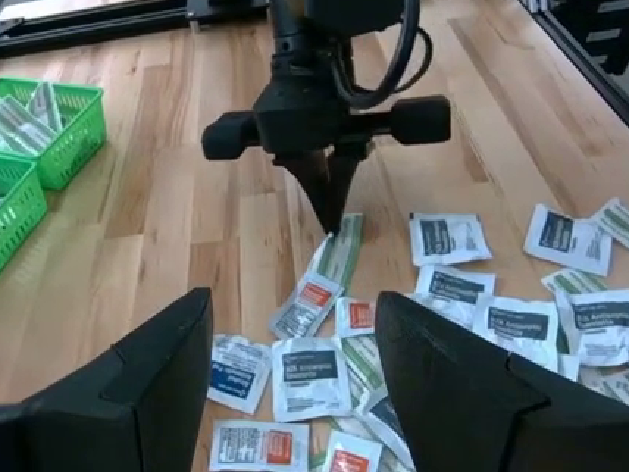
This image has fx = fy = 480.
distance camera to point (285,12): 32.1 centimetres.
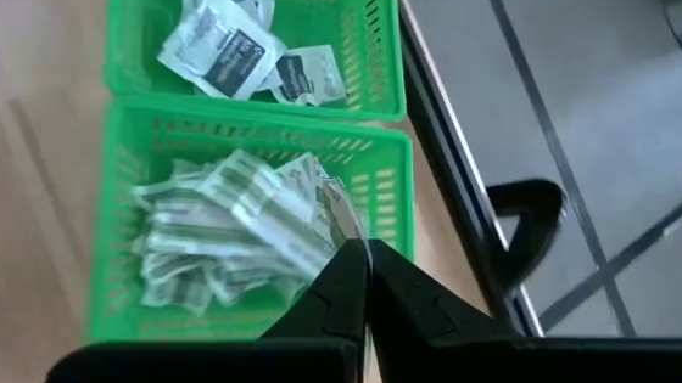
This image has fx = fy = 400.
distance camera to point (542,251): 27.7 centimetres.
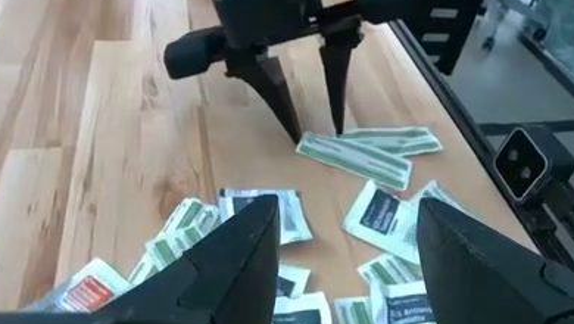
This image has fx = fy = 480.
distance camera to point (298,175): 35.6 centimetres.
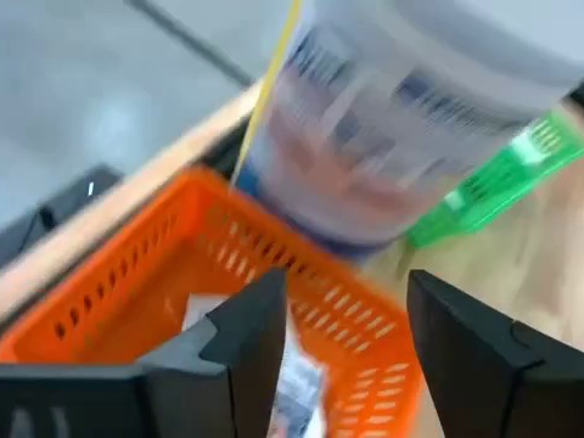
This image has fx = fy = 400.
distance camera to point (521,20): 9.9 centimetres.
